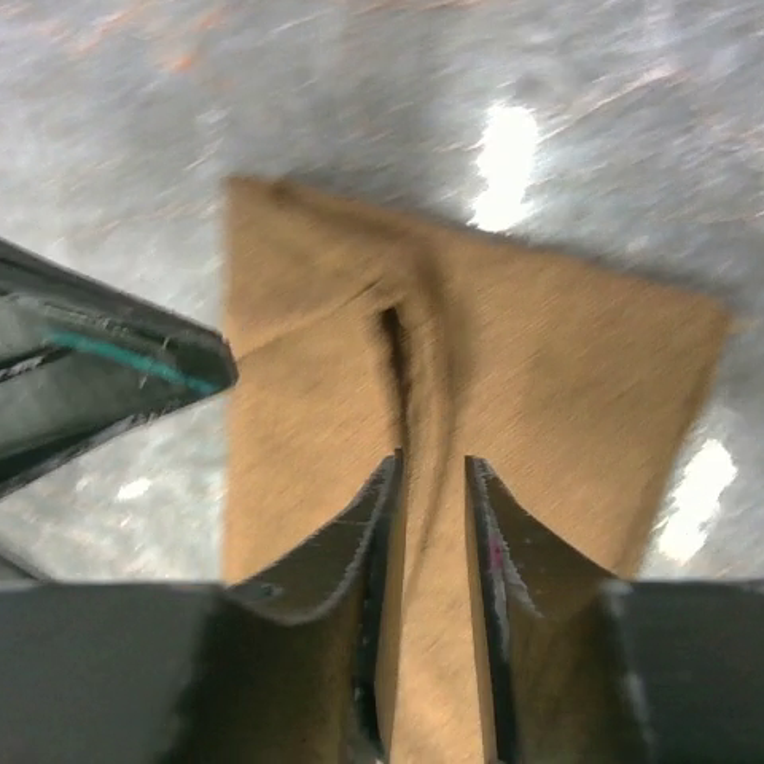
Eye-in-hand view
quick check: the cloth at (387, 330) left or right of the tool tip Left
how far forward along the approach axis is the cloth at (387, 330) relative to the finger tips Around 5.9 cm
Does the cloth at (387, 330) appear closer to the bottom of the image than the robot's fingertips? No
